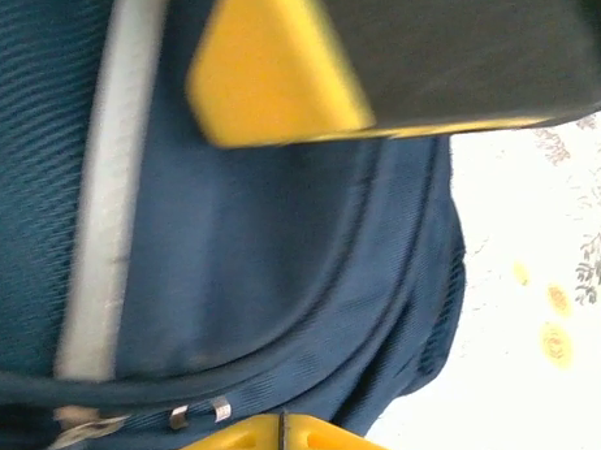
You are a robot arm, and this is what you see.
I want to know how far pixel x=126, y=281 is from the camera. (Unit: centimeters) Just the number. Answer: 13.1
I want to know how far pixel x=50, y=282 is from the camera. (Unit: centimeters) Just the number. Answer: 12.4
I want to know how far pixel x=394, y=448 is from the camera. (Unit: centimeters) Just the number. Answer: 25.3
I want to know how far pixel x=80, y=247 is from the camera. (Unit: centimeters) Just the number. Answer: 12.5
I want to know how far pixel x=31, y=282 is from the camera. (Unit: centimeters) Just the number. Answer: 12.2
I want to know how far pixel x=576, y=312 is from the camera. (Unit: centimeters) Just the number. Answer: 38.3
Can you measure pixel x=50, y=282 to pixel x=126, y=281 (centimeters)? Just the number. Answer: 1.9
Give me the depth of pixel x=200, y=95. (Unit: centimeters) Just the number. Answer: 10.4
